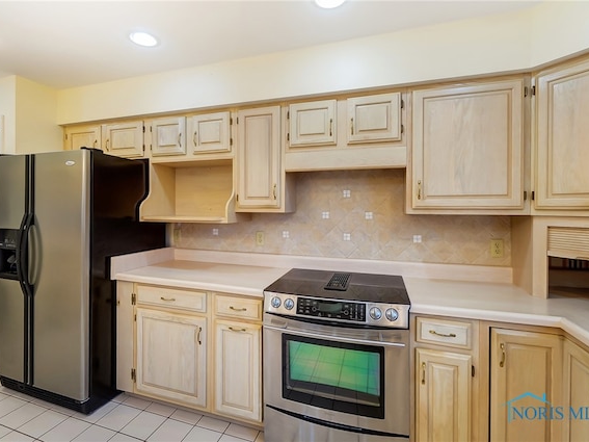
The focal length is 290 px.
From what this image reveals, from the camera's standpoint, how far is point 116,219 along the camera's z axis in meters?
2.15

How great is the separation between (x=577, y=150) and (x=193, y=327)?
2372 mm

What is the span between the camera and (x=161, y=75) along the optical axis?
90.0 inches

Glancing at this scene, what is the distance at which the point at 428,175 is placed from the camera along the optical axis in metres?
1.83

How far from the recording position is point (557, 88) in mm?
1564

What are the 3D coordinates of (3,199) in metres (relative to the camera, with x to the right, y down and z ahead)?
(-2.17, -0.16, 2.10)

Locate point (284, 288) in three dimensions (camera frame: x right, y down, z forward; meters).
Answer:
(-0.07, 0.41, 1.76)

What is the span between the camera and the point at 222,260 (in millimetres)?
2600

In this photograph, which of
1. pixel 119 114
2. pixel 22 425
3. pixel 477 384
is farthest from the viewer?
pixel 119 114

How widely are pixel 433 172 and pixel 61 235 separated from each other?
2.48m

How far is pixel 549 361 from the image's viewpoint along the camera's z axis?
4.59ft

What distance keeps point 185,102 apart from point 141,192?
0.83 m

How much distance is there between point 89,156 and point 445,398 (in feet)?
8.39

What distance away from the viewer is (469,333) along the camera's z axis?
4.87ft

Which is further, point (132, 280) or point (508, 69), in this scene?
point (132, 280)

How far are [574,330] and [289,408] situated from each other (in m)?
1.41

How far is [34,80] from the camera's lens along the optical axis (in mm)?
2396

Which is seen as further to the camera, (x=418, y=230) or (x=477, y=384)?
(x=418, y=230)

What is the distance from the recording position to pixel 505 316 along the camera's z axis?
142 centimetres

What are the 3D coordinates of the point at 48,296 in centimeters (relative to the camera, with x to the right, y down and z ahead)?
(-172, 53, 197)

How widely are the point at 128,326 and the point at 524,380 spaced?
2404mm

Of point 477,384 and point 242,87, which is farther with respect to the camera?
point 242,87

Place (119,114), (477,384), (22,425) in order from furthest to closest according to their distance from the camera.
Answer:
(119,114), (22,425), (477,384)
